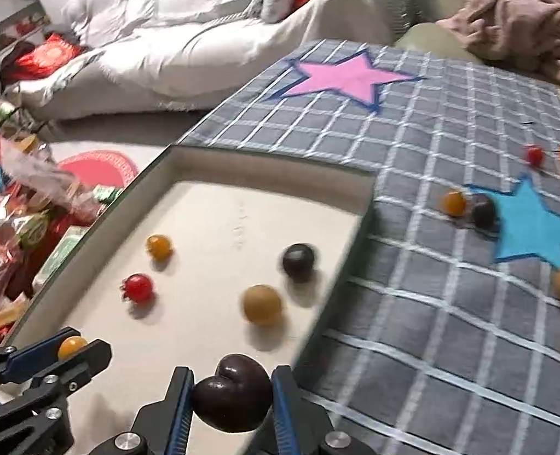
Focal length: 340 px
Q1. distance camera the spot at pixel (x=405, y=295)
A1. 210 millimetres

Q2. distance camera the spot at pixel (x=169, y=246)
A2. 262 millimetres

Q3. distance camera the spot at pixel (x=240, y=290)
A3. 230 millimetres

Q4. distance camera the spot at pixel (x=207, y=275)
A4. 244 millimetres

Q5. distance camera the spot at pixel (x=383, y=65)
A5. 479 millimetres

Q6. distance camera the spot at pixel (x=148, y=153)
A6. 1506 millimetres

